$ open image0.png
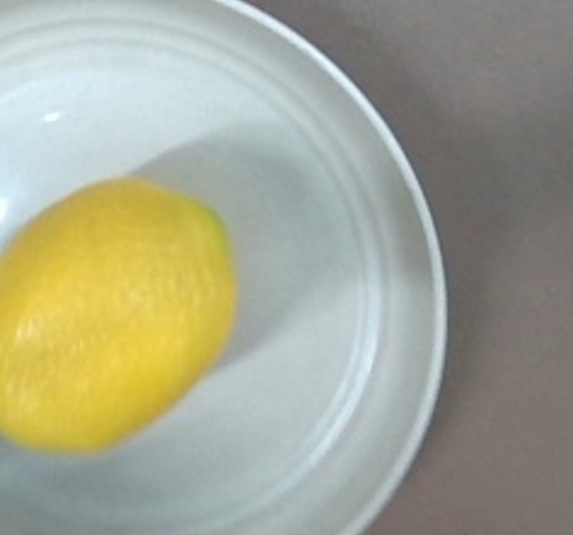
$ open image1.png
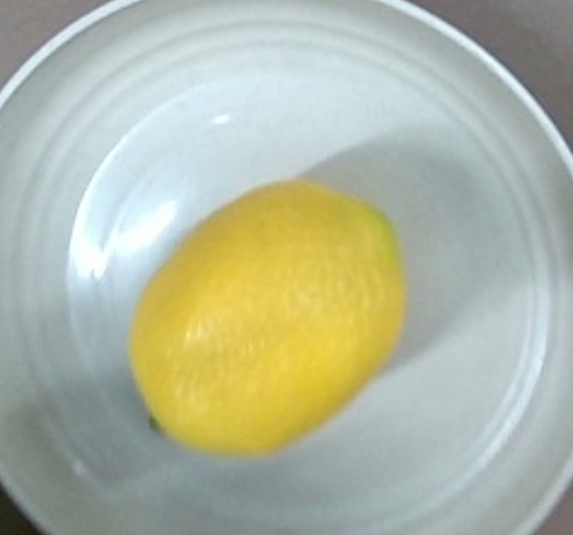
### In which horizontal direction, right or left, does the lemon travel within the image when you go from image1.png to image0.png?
left

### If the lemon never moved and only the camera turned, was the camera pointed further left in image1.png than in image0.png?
yes

